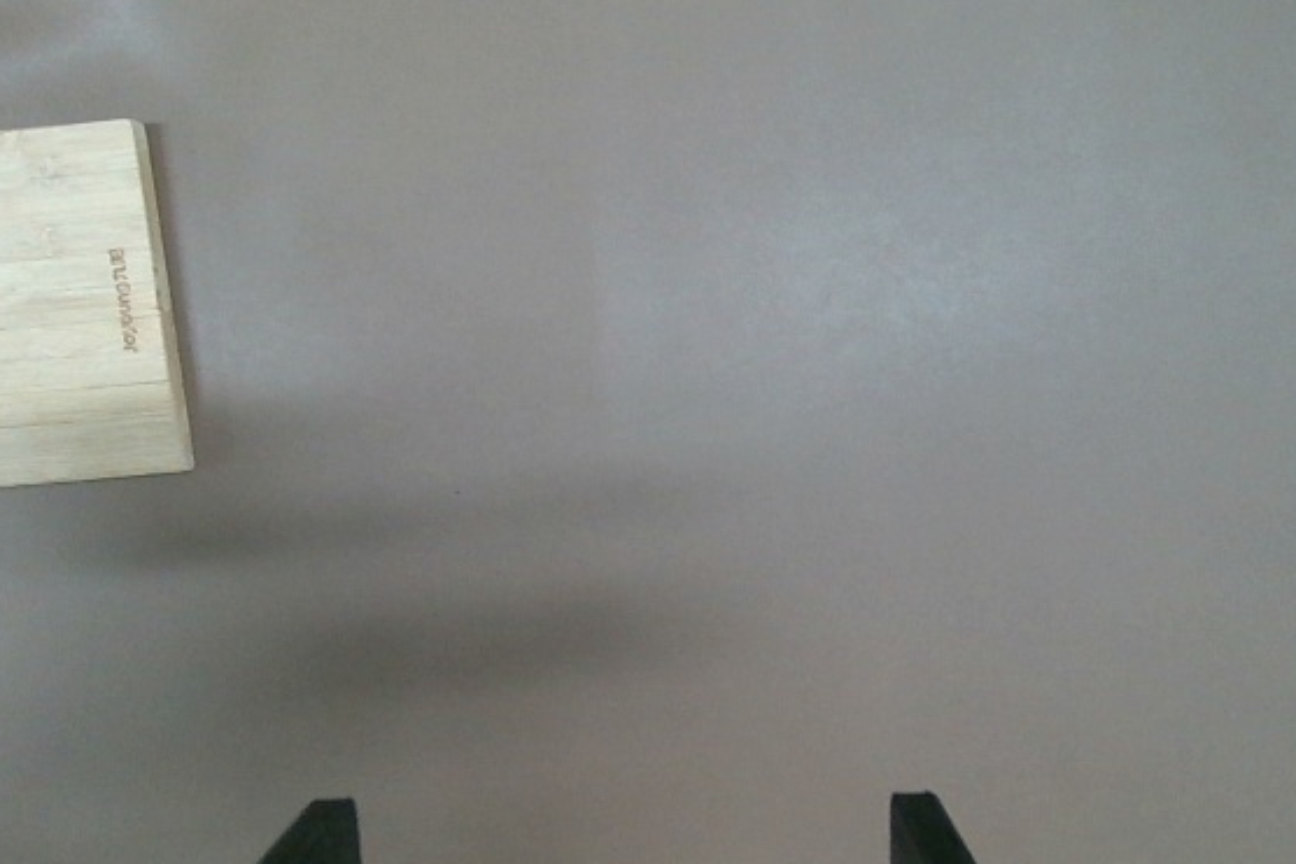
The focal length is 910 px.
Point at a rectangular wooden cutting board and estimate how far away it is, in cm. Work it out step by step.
Location: (59, 362)
Opposite edges: (35, 128), (65, 481)
Span in the image = sqrt((65 - 35)^2 + (481 - 128)^2) = 354 px
Real span ≈ 23.8 cm
Distance = focal length * real span / span in the image = 910 * 23.8 / 354 = 61.2 cm
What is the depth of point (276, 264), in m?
0.616
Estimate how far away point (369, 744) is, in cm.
65.5
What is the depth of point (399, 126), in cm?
60.1
